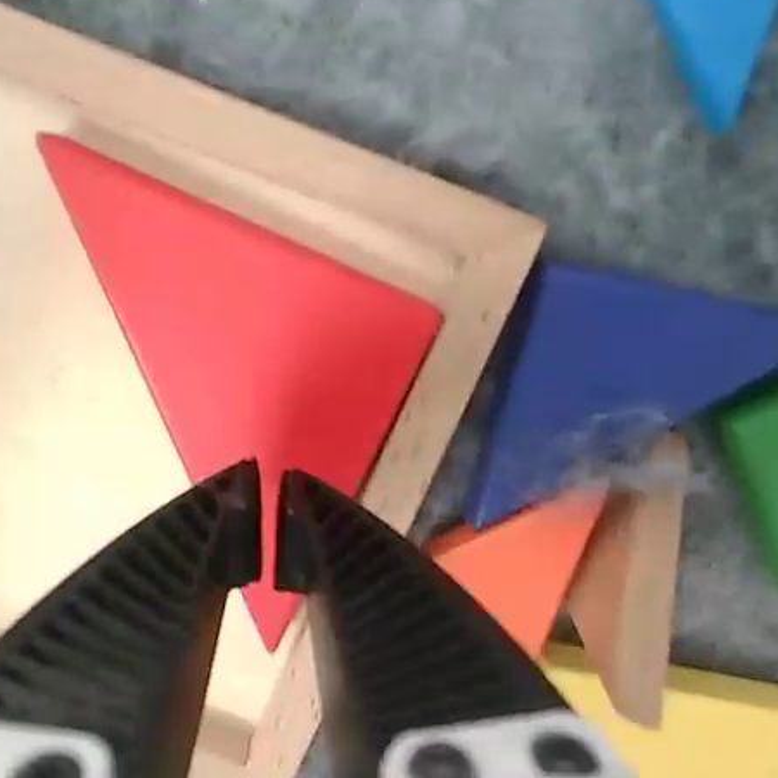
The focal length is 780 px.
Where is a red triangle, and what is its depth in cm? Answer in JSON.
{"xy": [279, 355], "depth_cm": 13.4}
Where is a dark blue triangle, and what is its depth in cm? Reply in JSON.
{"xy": [612, 358], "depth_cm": 12.6}
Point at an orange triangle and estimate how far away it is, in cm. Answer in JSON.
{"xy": [517, 562], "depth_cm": 13.6}
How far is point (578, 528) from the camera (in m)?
0.133
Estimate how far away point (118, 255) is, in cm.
13.2
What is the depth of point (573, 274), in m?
0.125
